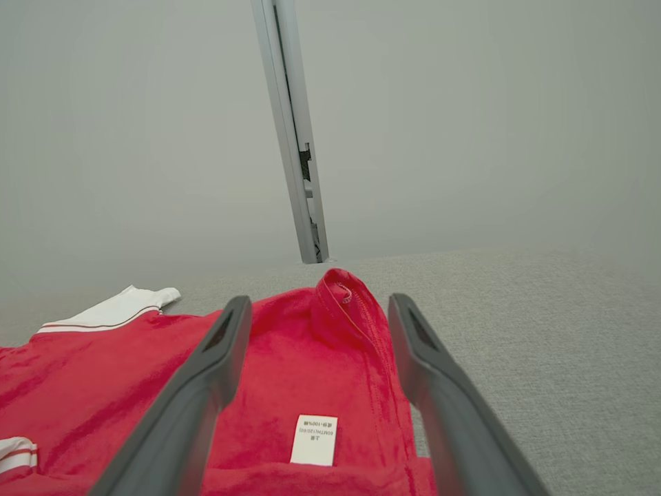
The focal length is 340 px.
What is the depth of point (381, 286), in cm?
39.5
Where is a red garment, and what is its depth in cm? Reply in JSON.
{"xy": [63, 391], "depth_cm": 29.9}
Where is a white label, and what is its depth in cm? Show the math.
Location: (317, 428)
Edges: (294, 438), (334, 442)
Size in the image = sqrt((334 - 294)^2 + (442 - 438)^2) = 40 px
True size: about 2.5 cm
Depth = focal length * true size / size in the image = 340 * 2.5 / 40 = 21.2 cm
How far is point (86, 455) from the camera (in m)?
0.238
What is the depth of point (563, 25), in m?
0.552
